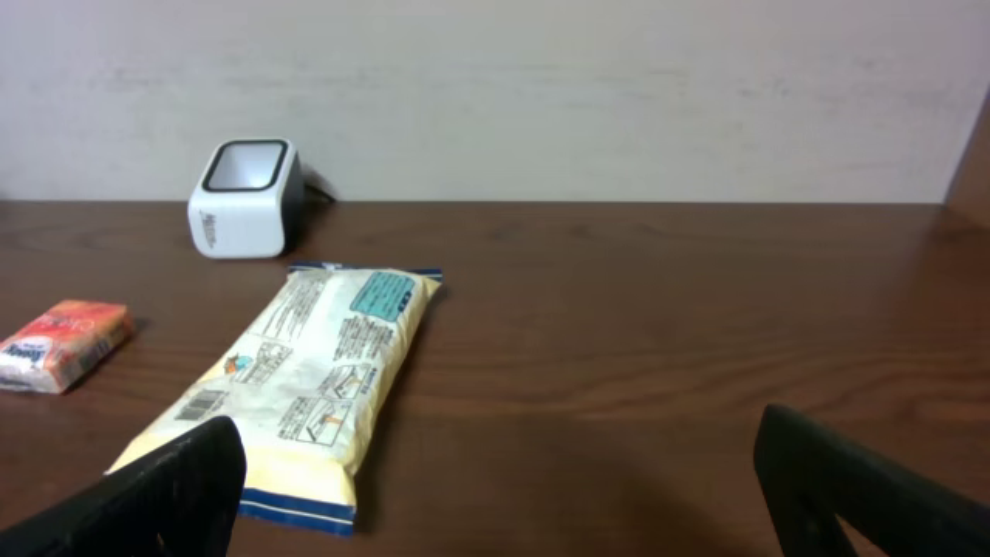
**Question:** To make the white barcode scanner's bounding box enclose the red-orange packet @ x=53, y=350 as well, do you extend it on the right or left side?
**Answer:** Left

**Question:** Suppose the white barcode scanner moved straight down the image without any sideways drift. Would it end up in the left half of the frame?
**Answer:** Yes

**Question:** Relative to the long white snack bag @ x=300, y=378, is steering to the right a move away from or toward it?
**Answer:** Away from

**Question:** If objects were handed over in order from the top of the image to the bottom, which of the white barcode scanner or the red-orange packet @ x=53, y=350 would be handed over last?
**Answer:** The red-orange packet

